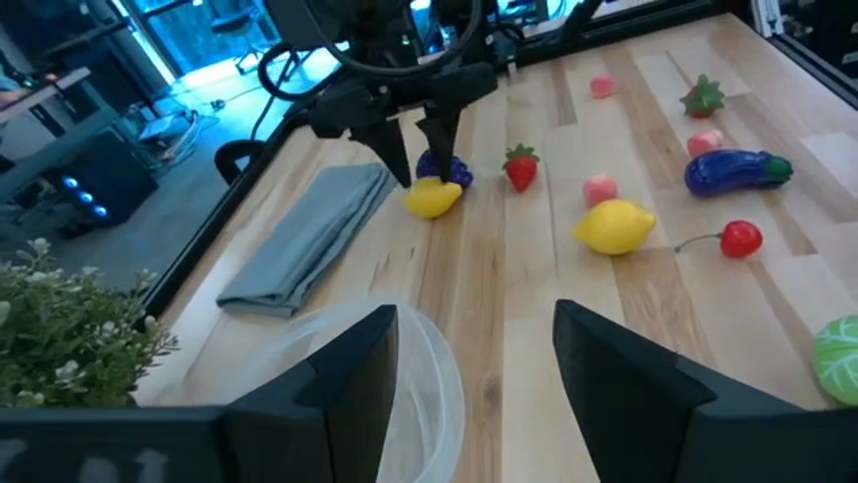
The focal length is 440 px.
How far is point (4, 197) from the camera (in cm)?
261.0
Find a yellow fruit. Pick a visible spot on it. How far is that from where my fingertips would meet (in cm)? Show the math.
Where the fingertips would meet: at (473, 321), depth ~ 11.0 cm
Yellow fruit: at (618, 223), depth ~ 33.5 cm
Forward = object depth - fingertip depth = 33.5 - 11.0 = 22.5 cm
Right of the fingertips ~ 13.3 cm
Down from the fingertips ~ -3.6 cm
Straight-line distance = sqrt(forward**2 + right**2 + down**2) = sqrt(22.5**2 + 13.3**2 + (-3.6)**2) = 26.4 cm
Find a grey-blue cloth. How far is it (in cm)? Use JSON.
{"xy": [270, 289], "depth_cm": 42.8}
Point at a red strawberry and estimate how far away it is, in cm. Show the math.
Position in the image: (519, 167)
Opposite edges: (514, 149), (531, 183)
Size in pixels = sqrt((531 - 514)**2 + (183 - 149)**2) = 38 px
True size ~ 3.9 cm
Depth = focal length * true size / size in pixels = 440 * 3.9 / 38 = 45.2 cm
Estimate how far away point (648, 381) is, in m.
0.07
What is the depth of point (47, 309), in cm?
24.2
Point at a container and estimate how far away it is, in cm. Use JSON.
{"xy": [426, 413], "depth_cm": 30.4}
